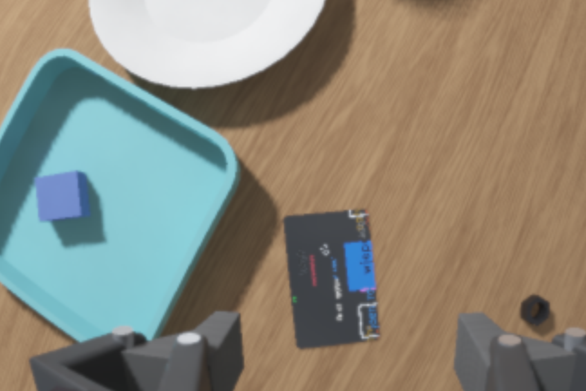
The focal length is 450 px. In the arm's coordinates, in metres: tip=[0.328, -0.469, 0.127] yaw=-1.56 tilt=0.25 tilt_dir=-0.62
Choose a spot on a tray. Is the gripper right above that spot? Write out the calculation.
Tray: pixel (127, 200)
Spot straight below the gripper: (308, 270)
Offset right in the image ≈ -0.117 m
Offset up in the image ≈ 0.041 m
Image right, in the arm's axes = (cos(yaw), sin(yaw)) = (cos(-1.56), sin(-1.56)) = (0.011, -1.000)
Image up, in the arm's axes = (-sin(yaw), cos(yaw)) = (1.000, 0.011)
Move = offset right * image right + offset up * image up = -0.117 * (0.011, -1.000) + 0.041 * (1.000, 0.011) = (0.040, 0.117) m
Target = tip + move = (0.328, -0.469) + (0.040, 0.117) = (0.368, -0.352) m
Distance to move = sqrt(0.040^2 + 0.117^2) = 0.124 m
Lined up (within 0.02 m)? 0.124 >= 0.02, so no
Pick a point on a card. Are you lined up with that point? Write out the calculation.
Card: pixel (331, 277)
Spot straight below the gripper: (308, 270)
Offset right in the image ≈ 0.015 m
Offset up in the image ≈ -0.005 m
Image right, in the arm's axes = (cos(yaw), sin(yaw)) = (cos(-1.56), sin(-1.56)) = (0.011, -1.000)
Image up, in the arm's axes = (-sin(yaw), cos(yaw)) = (1.000, 0.011)
Move = offset right * image right + offset up * image up = 0.015 * (0.011, -1.000) + (-0.005) * (1.000, 0.011) = (-0.005, -0.015) m
Target = tip + move = (0.328, -0.469) + (-0.005, -0.015) = (0.323, -0.484) m
Distance to move = sqrt((-0.005)^2 + (-0.015)^2) = 0.016 m
Lined up (within 0.02 m)? 0.016 < 0.02, so yes
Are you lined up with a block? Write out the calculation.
Block: pixel (62, 196)
Spot straight below the gripper: (308, 270)
Offset right in the image ≈ -0.158 m
Offset up in the image ≈ 0.042 m
Image right, in the arm's axes = (cos(yaw), sin(yaw)) = (cos(-1.56), sin(-1.56)) = (0.011, -1.000)
Image up, in the arm's axes = (-sin(yaw), cos(yaw)) = (1.000, 0.011)
Move = offset right * image right + offset up * image up = -0.158 * (0.011, -1.000) + 0.042 * (1.000, 0.011) = (0.040, 0.158) m
Target = tip + move = (0.328, -0.469) + (0.040, 0.158) = (0.368, -0.311) m
Distance to move = sqrt(0.040^2 + 0.158^2) = 0.163 m
Lined up (within 0.02 m)? 0.163 >= 0.02, so no
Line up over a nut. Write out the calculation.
Nut: pixel (529, 306)
Spot straight below the gripper: (308, 270)
Offset right in the image ≈ 0.150 m
Offset up in the image ≈ -0.032 m
Image right, in the arm's axes = (cos(yaw), sin(yaw)) = (cos(-1.56), sin(-1.56)) = (0.011, -1.000)
Image up, in the arm's axes = (-sin(yaw), cos(yaw)) = (1.000, 0.011)
Move = offset right * image right + offset up * image up = 0.150 * (0.011, -1.000) + (-0.032) * (1.000, 0.011) = (-0.030, -0.150) m
Target = tip + move = (0.328, -0.469) + (-0.030, -0.150) = (0.298, -0.619) m
Distance to move = sqrt((-0.030)^2 + (-0.150)^2) = 0.153 m
Lined up already (within 0.02 m)? 0.153 >= 0.02, so no
